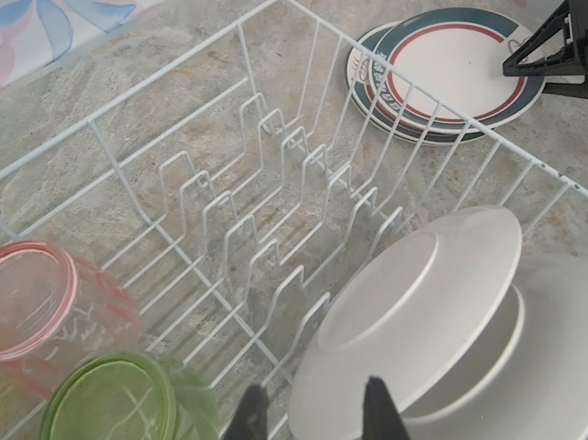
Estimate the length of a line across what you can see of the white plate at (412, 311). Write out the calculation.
Real size ~ 16.4 cm
Edges: (293, 432), (511, 213)
Size in the image = sqrt((511 - 293)**2 + (432 - 213)**2) = 309 px
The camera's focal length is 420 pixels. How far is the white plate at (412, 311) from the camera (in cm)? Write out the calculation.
Depth = focal length * real size / size in the image = 420 * 16.4 / 309 = 22.3 cm
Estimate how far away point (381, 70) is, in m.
0.474
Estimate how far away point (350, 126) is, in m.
0.450
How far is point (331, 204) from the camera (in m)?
0.399
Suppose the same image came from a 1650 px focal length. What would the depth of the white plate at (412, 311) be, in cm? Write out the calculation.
Depth = focal length * real size / size in the image = 1650 * 16.4 / 309 = 87.6 cm
